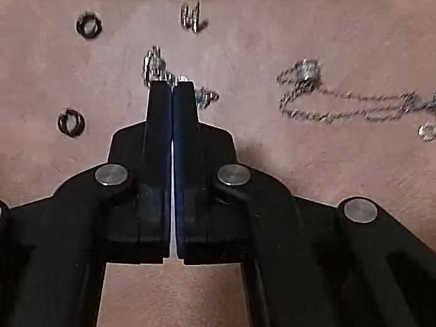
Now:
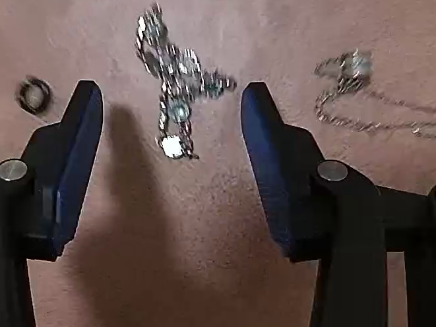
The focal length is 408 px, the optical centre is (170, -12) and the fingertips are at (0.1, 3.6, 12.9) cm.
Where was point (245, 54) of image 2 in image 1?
[224, 73]
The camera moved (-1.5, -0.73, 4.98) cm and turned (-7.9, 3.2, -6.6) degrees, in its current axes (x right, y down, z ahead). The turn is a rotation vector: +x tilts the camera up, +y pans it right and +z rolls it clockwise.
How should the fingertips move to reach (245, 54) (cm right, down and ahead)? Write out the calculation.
Same point in image 1: (224, 73)
Lens distortion: small
Without the rotation = (224, 73) rotated by (7.9, -3.2, 6.6) degrees = (193, 20)
Disparity in x = 193 - 245 = -52 px
Pixels from centre = 193 - 170 = 23 px
Depth = (focal length * move right - pixels from centre * move ahead) / disparity = (408 * (-1.5) - 23 * 4.98) / (-52) = (-612 - 114.54) / (-52) = -726.54 / (-52) = 14.0 cm
Right of the camera = (x - centre x) * depth / focal length = (245 - 170) * 14.0 / 408 = 2.6 cm
Down from the camera = (y - centre y) * depth / focal length = (54 - (-12)) * 14.0 / 408 = 2.3 cm
From the fingertips = (right, down, depth) - fingertips = (2.6, 2.3, 14.0) - (0.1, 3.6, 12.9) = (2.5, -1.3, 1.1) cm
Between the fingers? maybe
